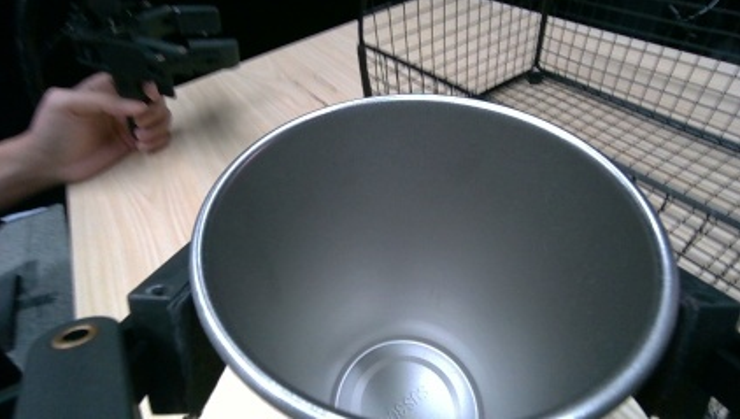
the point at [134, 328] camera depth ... 6.4 centimeters
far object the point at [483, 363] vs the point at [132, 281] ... the point at [132, 281]
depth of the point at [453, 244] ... 11.3 centimeters
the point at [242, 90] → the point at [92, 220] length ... 22.6 centimeters
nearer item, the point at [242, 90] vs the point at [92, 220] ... the point at [92, 220]
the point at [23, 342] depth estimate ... 104.3 centimeters
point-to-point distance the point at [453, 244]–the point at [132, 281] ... 25.9 centimeters
